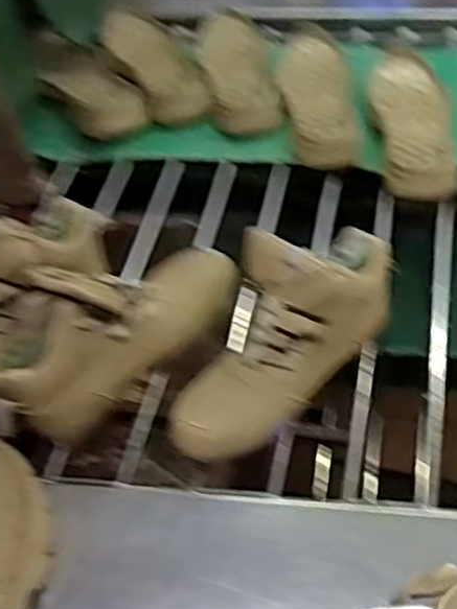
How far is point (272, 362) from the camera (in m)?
0.615
